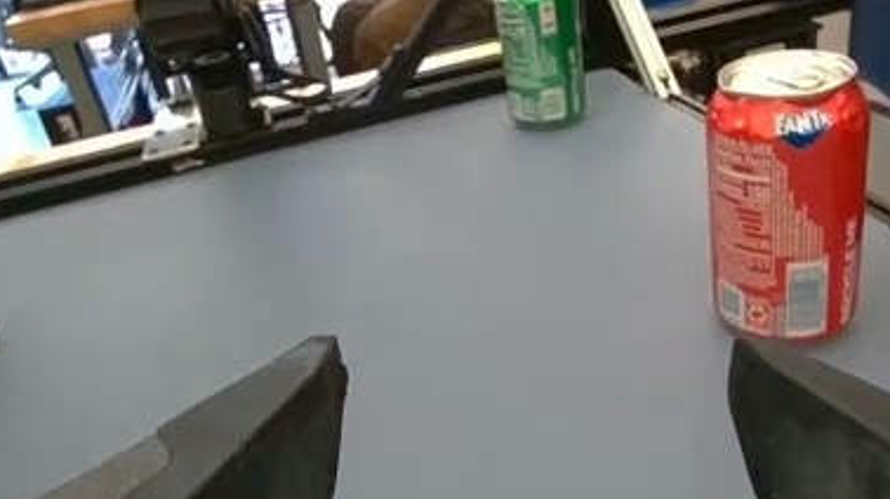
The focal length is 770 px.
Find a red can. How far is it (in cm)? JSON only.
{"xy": [789, 187], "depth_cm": 31.5}
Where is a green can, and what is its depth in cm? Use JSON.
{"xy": [535, 43], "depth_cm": 59.8}
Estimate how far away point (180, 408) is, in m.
0.389
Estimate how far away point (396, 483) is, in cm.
32.2
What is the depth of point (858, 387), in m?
0.087
